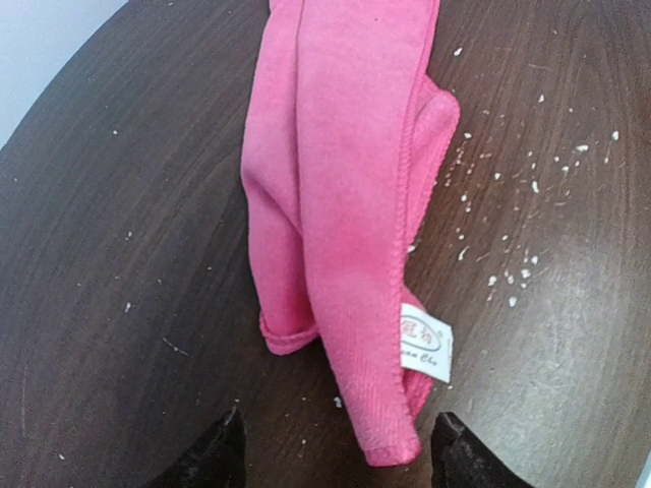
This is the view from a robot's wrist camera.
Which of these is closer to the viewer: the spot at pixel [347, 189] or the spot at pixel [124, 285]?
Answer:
the spot at pixel [347, 189]
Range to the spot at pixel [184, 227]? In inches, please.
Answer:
roughly 7.3 inches
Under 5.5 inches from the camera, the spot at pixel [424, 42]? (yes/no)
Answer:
no
